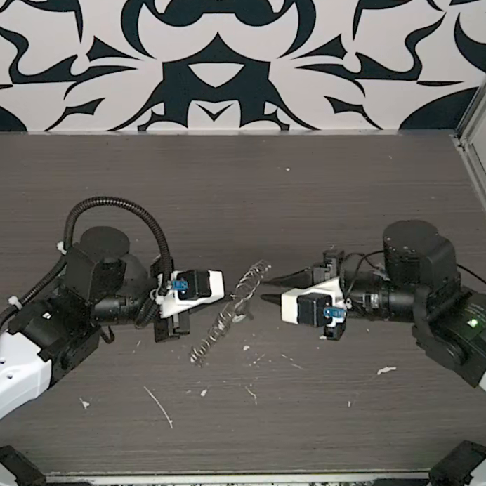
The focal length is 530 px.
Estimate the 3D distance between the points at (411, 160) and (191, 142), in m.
0.505
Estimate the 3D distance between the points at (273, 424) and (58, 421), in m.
0.338
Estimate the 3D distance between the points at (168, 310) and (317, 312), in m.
0.182
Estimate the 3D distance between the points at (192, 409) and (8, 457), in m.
0.295
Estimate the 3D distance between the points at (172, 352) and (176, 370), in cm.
3.1
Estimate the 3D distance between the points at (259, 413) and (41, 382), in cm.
43.6
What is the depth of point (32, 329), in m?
0.570
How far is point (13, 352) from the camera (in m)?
0.533
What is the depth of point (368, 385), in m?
0.870
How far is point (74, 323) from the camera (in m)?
0.587
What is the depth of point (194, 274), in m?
0.587
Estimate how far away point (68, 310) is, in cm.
61.1
